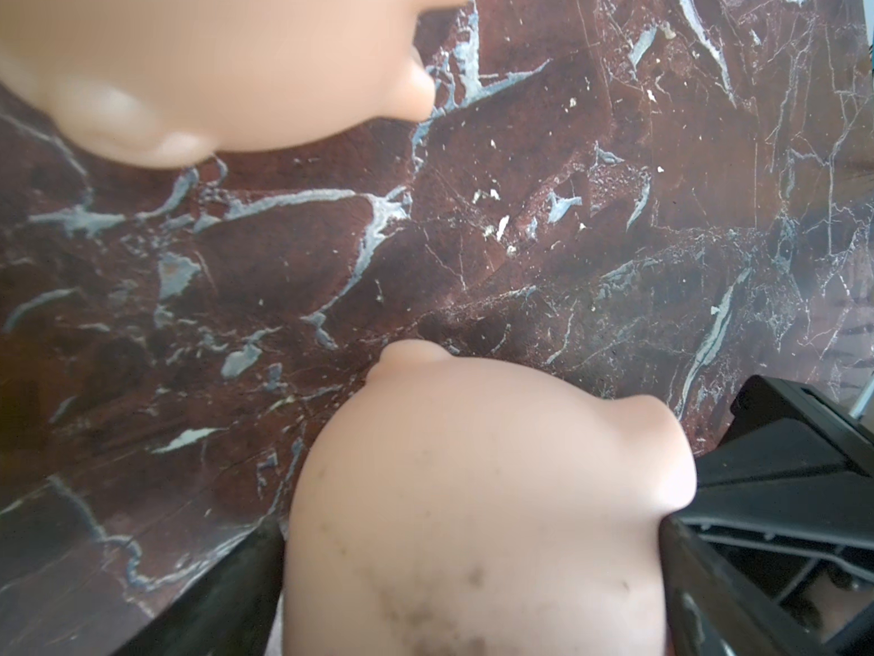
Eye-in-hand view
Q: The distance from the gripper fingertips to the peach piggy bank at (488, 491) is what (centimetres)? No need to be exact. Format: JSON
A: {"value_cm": 3}
